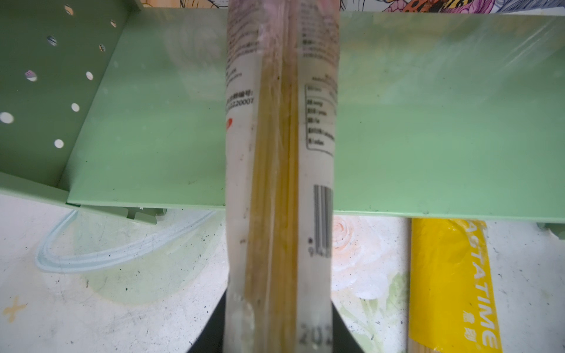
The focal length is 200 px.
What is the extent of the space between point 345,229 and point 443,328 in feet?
0.397

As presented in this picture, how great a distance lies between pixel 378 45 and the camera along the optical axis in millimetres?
187

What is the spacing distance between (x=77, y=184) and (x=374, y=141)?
22.2cm

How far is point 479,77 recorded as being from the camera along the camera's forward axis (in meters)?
0.178

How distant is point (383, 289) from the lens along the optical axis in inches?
9.41

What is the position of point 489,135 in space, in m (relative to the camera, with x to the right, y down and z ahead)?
(0.161, -0.030, 0.159)

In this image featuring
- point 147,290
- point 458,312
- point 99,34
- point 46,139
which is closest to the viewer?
point 46,139

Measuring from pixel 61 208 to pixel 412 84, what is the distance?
432mm

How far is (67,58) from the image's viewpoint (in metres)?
0.140

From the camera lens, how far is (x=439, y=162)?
151 mm

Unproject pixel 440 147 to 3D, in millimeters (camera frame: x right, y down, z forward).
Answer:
(120, -21, 155)

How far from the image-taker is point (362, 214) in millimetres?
143

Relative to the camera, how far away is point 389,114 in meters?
0.163

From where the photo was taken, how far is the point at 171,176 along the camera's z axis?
0.143 meters

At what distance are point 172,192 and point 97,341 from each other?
8.40 inches

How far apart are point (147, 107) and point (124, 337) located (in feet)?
0.764

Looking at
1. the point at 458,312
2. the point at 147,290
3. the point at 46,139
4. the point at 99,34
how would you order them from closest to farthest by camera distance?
the point at 46,139, the point at 99,34, the point at 458,312, the point at 147,290

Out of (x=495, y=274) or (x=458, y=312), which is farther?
(x=495, y=274)

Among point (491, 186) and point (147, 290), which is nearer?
point (491, 186)

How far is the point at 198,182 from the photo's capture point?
142 mm

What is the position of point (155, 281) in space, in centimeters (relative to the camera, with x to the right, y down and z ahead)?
(-15.2, 11.6, 23.4)

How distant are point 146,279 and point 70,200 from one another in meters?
0.139

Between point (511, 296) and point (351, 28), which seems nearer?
point (351, 28)
